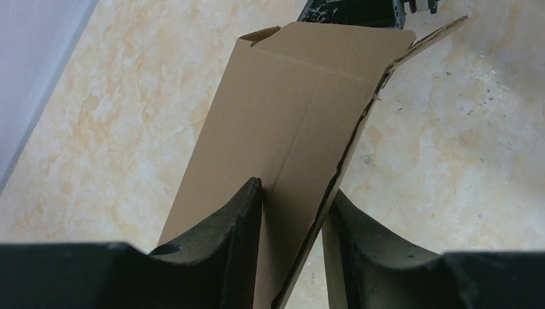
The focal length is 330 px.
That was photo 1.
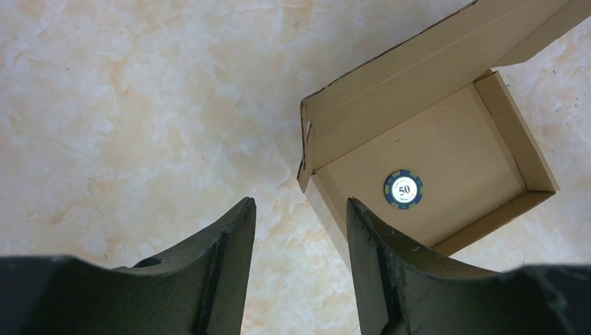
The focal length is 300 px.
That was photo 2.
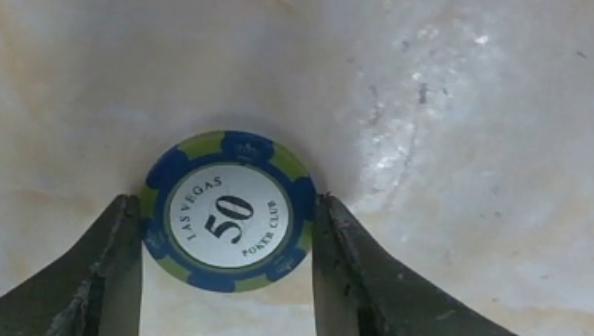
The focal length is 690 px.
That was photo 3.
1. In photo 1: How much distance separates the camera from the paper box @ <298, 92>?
14.3 cm
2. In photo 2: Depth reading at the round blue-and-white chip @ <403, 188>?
30.6 cm
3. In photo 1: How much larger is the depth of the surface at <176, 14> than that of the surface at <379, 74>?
30.0 cm
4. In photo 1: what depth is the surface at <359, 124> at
12.0 cm
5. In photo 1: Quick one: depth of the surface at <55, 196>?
52.6 cm
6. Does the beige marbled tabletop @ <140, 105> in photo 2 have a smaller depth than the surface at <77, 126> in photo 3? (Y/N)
N
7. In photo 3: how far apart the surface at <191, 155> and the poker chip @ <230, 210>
1.5 cm
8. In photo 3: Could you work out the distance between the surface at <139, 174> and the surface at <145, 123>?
1.2 cm
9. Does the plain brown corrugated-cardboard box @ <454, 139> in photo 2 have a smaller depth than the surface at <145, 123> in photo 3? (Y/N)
N
